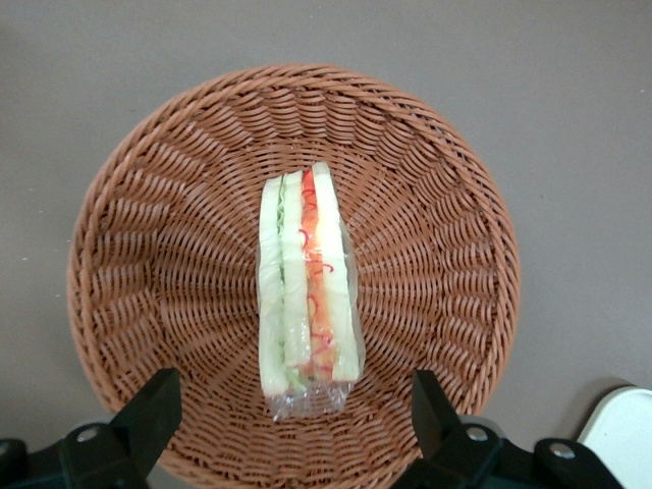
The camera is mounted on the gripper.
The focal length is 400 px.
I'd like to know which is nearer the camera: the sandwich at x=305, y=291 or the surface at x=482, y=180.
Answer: sandwich at x=305, y=291
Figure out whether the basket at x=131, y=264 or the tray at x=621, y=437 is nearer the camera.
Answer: basket
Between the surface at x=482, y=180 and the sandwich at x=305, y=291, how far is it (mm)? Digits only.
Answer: 139
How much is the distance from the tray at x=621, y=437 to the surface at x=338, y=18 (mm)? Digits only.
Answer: 411
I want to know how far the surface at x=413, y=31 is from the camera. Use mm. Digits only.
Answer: 296
